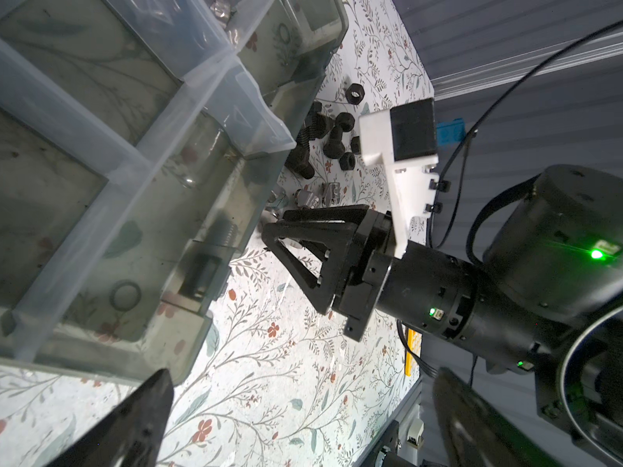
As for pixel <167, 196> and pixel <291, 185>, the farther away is pixel <291, 185>.
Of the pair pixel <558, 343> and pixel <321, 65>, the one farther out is pixel <321, 65>.
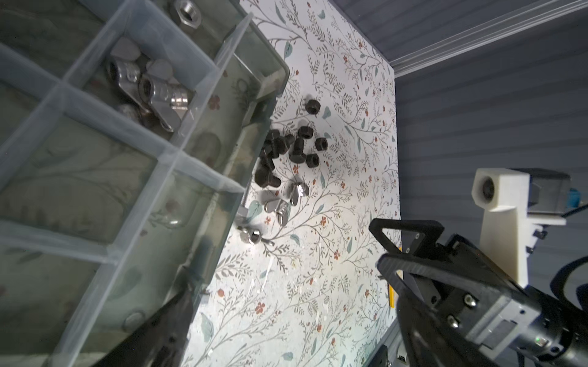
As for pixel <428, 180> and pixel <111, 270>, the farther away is pixel <428, 180>.
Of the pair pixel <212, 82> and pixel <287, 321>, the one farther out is pixel <287, 321>.
